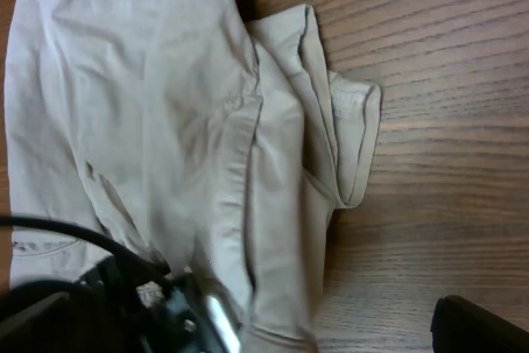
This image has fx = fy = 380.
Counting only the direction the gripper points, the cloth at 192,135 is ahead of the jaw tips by 208 mm.
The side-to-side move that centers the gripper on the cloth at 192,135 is 50 mm left.
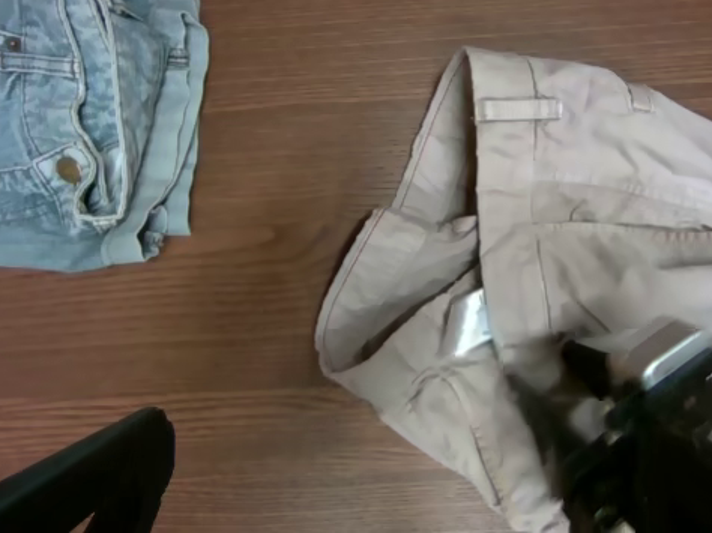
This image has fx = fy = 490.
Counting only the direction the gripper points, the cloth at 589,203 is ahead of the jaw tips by 258 mm.
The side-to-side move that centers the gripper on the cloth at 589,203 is 127 mm right.
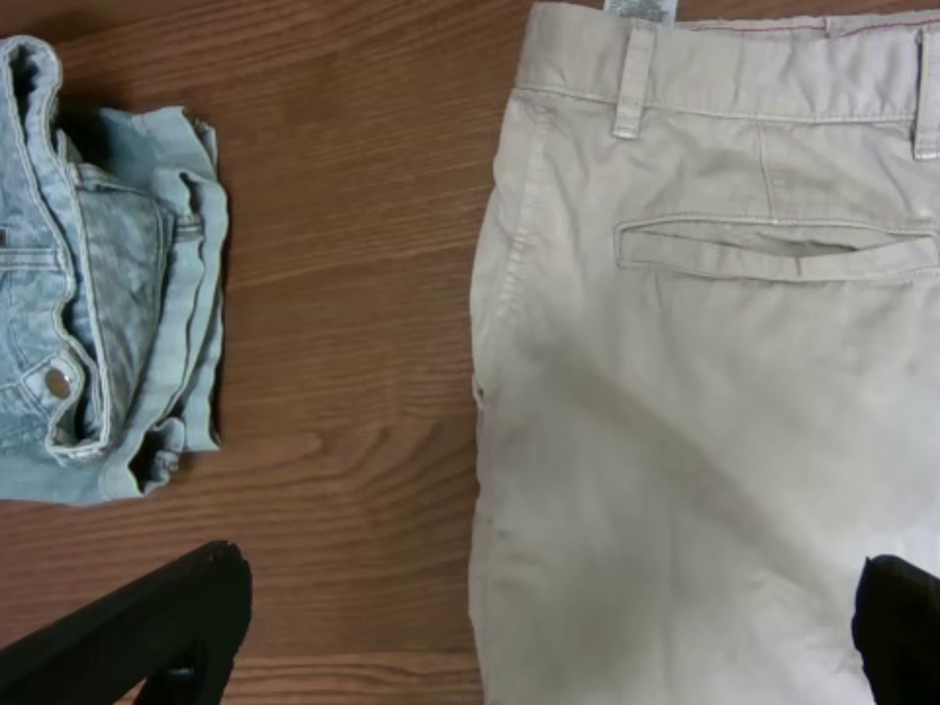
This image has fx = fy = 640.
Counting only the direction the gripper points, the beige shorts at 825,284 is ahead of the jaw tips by 221 mm.
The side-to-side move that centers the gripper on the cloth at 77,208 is 231 mm left.
